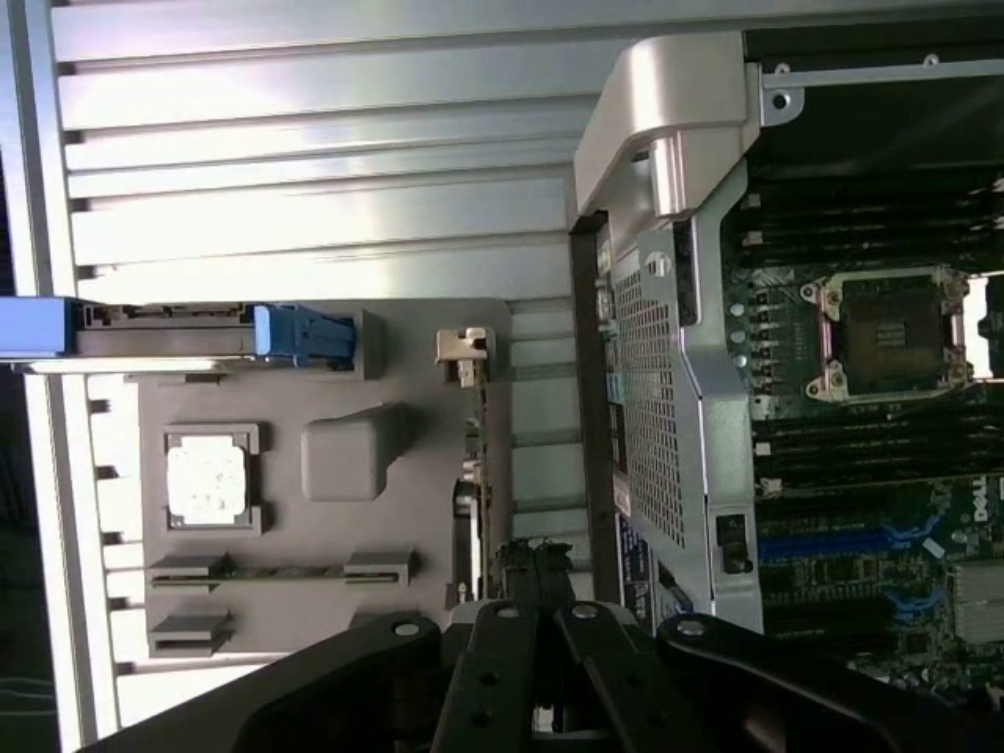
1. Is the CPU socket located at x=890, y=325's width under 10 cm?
yes
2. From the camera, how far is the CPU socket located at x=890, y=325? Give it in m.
Depth: 0.350 m.
